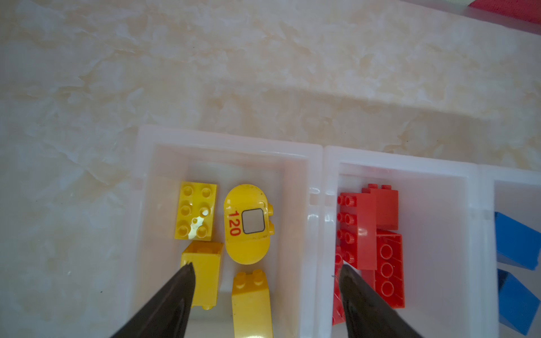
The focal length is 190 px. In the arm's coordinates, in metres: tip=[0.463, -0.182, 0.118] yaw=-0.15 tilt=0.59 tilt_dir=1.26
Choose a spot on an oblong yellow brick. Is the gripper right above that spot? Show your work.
Oblong yellow brick: pixel (251, 302)
Where the gripper would land: (256, 238)
Offset right in the image ≈ -0.003 m
Offset up in the image ≈ -0.048 m
Image right, in the arm's axes = (cos(yaw), sin(yaw)) = (cos(-0.15), sin(-0.15)) = (0.989, -0.149)
Image up, in the arm's axes = (-sin(yaw), cos(yaw)) = (0.149, 0.989)
Move = offset right * image right + offset up * image up = -0.003 * (0.989, -0.149) + (-0.048) * (0.149, 0.989) = (-0.010, -0.047) m
New position = tip + move = (0.463, -0.182) + (-0.010, -0.047) = (0.453, -0.229) m
Length of the move = sqrt((-0.010)^2 + (-0.047)^2) = 0.048 m
Lined up (within 0.02 m)? 0.048 >= 0.02, so no
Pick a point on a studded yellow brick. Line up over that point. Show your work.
Studded yellow brick: pixel (196, 210)
Where the gripper would land: (256, 238)
Offset right in the image ≈ -0.054 m
Offset up in the image ≈ 0.022 m
Image right, in the arm's axes = (cos(yaw), sin(yaw)) = (cos(-0.15), sin(-0.15)) = (0.989, -0.149)
Image up, in the arm's axes = (-sin(yaw), cos(yaw)) = (0.149, 0.989)
Move = offset right * image right + offset up * image up = -0.054 * (0.989, -0.149) + 0.022 * (0.149, 0.989) = (-0.050, 0.030) m
New position = tip + move = (0.463, -0.182) + (-0.050, 0.030) = (0.413, -0.152) m
Length of the move = sqrt((-0.050)^2 + 0.030^2) = 0.058 m
Lined up before the move (within 0.02 m)? 0.058 >= 0.02, so no
